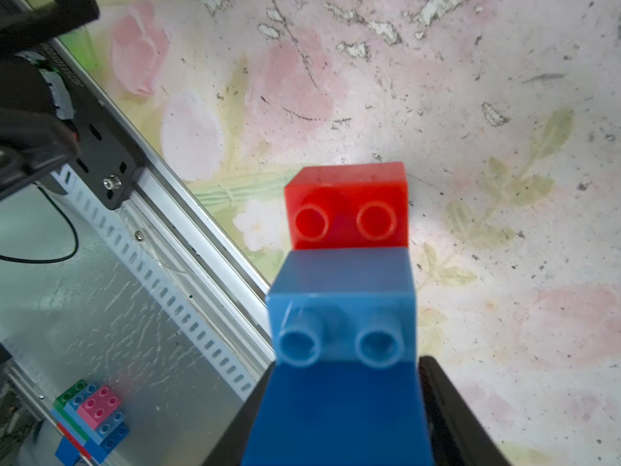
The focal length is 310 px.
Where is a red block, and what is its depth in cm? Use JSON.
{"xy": [345, 201], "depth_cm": 9.3}
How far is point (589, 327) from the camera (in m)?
0.182
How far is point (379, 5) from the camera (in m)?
0.166
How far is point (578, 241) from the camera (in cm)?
16.9
